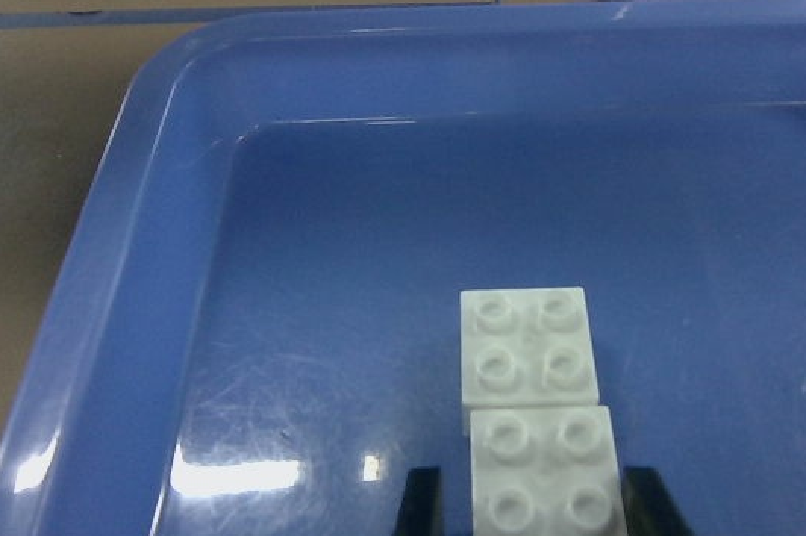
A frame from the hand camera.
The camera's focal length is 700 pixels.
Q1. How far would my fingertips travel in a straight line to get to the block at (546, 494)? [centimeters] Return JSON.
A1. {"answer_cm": 1.2}

